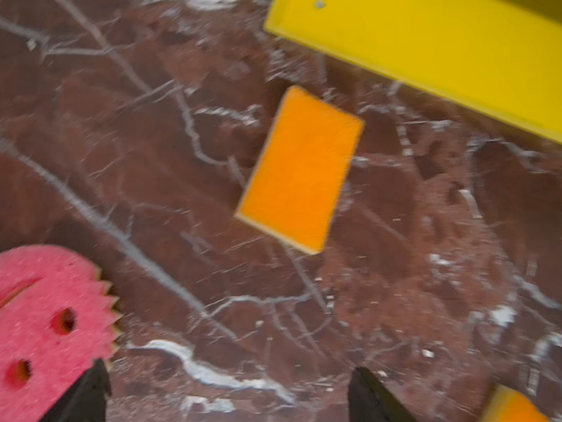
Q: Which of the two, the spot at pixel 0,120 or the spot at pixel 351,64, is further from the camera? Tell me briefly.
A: The spot at pixel 351,64 is more distant.
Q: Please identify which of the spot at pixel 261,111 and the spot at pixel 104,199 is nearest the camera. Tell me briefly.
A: The spot at pixel 104,199 is the nearer one.
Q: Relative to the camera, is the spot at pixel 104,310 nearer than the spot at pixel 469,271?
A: Yes
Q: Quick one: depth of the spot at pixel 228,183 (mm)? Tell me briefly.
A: Its depth is about 285 millimetres.
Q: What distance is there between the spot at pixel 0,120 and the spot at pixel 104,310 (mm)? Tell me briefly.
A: It comes to 168 millimetres.
